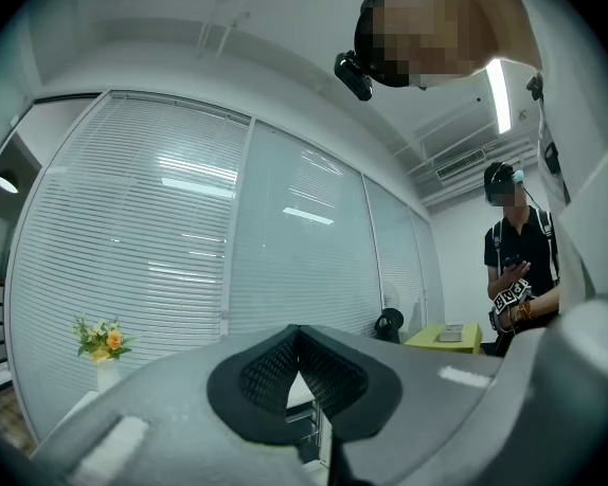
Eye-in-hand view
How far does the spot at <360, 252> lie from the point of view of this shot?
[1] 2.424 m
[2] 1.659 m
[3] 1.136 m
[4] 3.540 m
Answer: [3] 1.136 m
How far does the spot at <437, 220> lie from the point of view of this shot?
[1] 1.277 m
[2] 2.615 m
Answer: [2] 2.615 m
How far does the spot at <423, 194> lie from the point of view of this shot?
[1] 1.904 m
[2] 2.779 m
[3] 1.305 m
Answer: [2] 2.779 m
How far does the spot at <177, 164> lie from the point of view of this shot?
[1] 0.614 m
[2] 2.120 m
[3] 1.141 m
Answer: [1] 0.614 m
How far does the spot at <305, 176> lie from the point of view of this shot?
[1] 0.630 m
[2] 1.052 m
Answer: [2] 1.052 m
